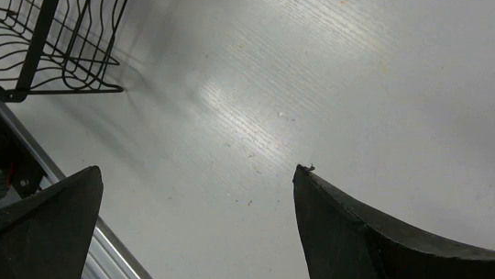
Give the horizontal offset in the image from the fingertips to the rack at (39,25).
My estimate is 149 mm to the left.
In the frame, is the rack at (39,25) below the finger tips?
No.
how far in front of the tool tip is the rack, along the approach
198 mm.
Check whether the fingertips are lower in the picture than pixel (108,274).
No.
